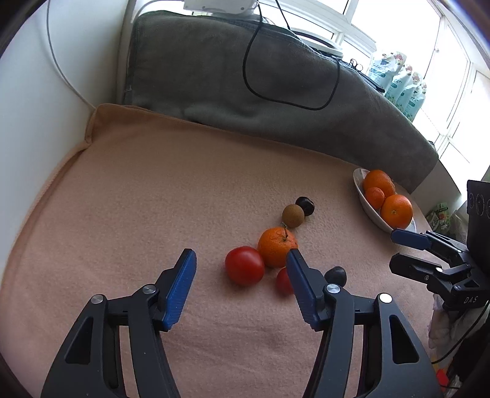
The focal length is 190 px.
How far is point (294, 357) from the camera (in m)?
0.106
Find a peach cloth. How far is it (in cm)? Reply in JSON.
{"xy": [155, 185], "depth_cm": 18.8}
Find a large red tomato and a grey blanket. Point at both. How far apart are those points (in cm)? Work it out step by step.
Large red tomato: at (244, 263), depth ~ 13.6 cm
Grey blanket: at (184, 62), depth ~ 21.6 cm
Offset across the image ~ 27.2 cm
Depth offset = 21.6 - 13.6 = 8.0 cm
Distance = sqrt(offset across the image**2 + depth offset**2) = sqrt(27.2**2 + 8.0**2) = 28.4 cm
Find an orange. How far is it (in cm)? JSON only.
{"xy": [276, 241], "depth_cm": 15.6}
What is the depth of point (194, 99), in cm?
26.6
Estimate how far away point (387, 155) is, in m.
0.346
